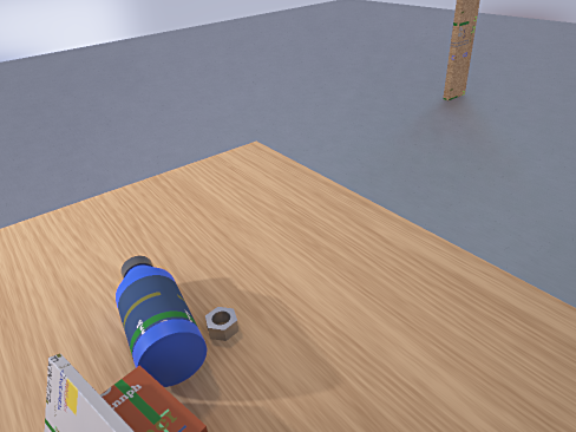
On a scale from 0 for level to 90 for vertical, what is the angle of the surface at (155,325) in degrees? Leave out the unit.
11
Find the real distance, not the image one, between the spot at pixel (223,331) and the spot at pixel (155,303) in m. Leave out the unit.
0.06
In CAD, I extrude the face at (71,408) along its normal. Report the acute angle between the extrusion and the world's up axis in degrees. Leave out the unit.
69
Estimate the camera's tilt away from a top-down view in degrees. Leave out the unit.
57
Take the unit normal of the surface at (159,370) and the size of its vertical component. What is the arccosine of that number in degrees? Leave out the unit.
90
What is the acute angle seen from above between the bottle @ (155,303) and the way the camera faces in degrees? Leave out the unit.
27
